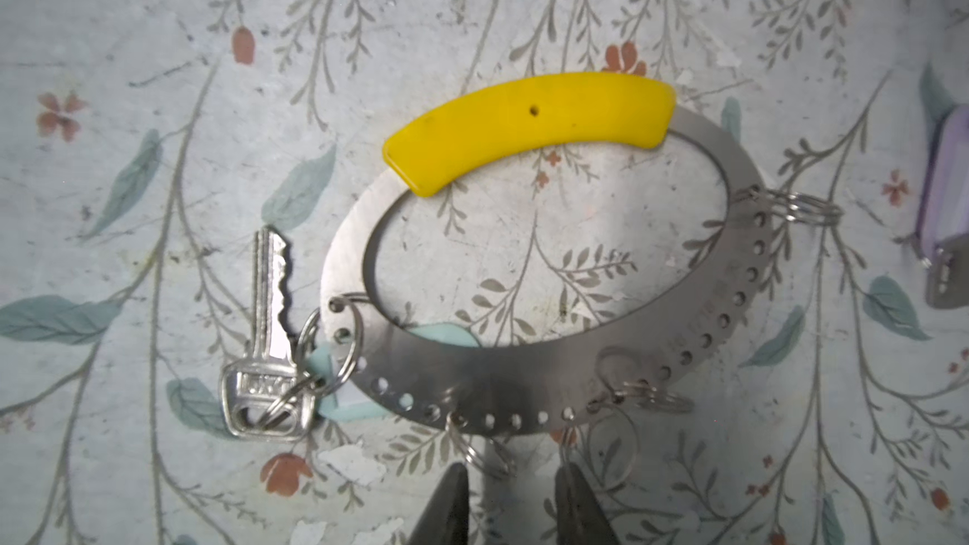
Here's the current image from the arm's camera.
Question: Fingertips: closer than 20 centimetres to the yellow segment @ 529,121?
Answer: Yes

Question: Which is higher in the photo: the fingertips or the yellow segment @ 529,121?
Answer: The yellow segment @ 529,121

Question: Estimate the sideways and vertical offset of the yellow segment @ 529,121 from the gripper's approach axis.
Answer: Right by 0.6 centimetres / up by 7.6 centimetres

